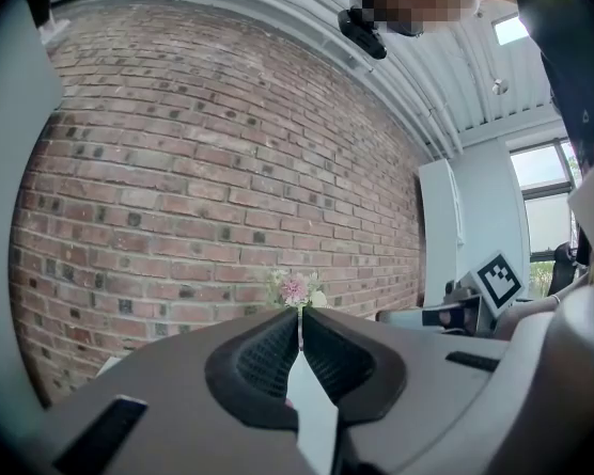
Calculate the distance from the brick wall located at <204, 172> to pixel <353, 251>. Not visible? Then just say 'null'.
69.1cm
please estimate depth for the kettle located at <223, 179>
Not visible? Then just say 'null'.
null
